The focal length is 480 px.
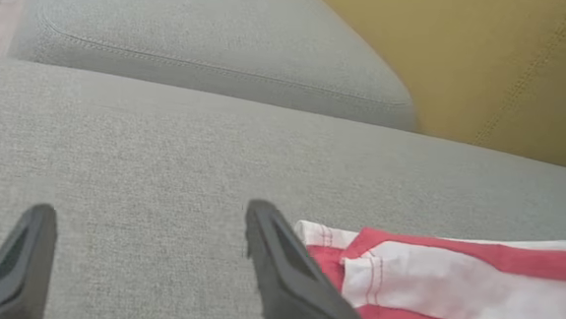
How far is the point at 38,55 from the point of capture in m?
0.519

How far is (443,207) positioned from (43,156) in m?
0.281

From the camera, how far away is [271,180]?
327 millimetres

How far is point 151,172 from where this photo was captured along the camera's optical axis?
285 mm

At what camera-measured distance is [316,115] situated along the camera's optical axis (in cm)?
47.4

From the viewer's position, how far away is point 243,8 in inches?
27.83

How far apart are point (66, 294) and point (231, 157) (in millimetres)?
165

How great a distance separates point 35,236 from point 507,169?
0.501 metres

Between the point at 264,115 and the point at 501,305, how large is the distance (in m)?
0.222

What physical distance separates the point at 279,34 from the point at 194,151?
0.400 m

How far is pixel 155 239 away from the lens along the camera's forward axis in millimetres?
241

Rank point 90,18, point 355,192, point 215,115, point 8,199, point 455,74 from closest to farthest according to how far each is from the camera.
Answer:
1. point 8,199
2. point 355,192
3. point 215,115
4. point 90,18
5. point 455,74

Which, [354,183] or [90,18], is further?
[90,18]

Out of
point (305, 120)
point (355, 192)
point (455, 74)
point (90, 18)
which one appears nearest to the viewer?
point (355, 192)

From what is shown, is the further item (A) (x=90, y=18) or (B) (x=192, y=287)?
(A) (x=90, y=18)

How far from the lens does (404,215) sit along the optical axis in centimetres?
35.4

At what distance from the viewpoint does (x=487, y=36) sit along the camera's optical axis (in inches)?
28.68

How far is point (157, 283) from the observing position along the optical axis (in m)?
0.219

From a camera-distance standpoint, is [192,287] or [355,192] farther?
[355,192]

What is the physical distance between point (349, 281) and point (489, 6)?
0.602 m

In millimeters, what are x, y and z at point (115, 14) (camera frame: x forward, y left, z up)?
(566, 201, 180)

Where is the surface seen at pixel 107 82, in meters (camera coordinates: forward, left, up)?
(0.385, 0.144, 0.066)

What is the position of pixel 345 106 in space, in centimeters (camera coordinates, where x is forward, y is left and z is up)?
(67.6, -7.8, 6.8)
